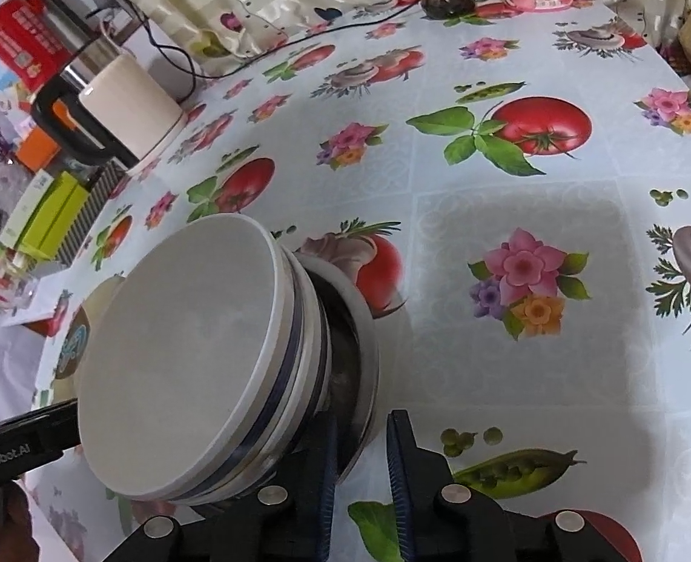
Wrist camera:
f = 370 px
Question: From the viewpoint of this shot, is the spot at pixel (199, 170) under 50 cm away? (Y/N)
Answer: Y

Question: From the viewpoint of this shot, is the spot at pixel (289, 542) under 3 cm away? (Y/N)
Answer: N

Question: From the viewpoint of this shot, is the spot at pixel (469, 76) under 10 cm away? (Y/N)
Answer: N

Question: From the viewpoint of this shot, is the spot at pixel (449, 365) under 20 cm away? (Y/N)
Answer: Y

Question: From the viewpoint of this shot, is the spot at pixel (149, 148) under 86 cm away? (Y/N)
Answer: Y

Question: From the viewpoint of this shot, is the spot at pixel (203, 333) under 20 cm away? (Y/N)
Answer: Y

